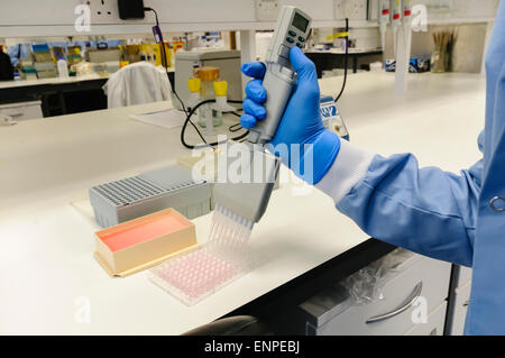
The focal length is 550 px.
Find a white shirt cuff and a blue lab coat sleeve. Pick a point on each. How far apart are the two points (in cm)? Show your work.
White shirt cuff: at (346, 171), depth: about 64.3 cm
Blue lab coat sleeve: at (411, 203), depth: about 62.0 cm
Gap across the image: about 7.8 cm
Depth gap = 64.3 - 62.0 = 2.3 cm
Distance = sqrt(gap across the image^2 + depth gap^2) = sqrt(7.8^2 + 2.3^2) = 8.1 cm
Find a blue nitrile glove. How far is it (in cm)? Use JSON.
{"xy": [294, 118], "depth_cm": 68.3}
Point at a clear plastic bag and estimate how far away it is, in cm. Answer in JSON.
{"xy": [374, 277], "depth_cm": 78.2}
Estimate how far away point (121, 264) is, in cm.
62.6
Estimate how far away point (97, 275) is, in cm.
62.9
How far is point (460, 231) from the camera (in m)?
0.615
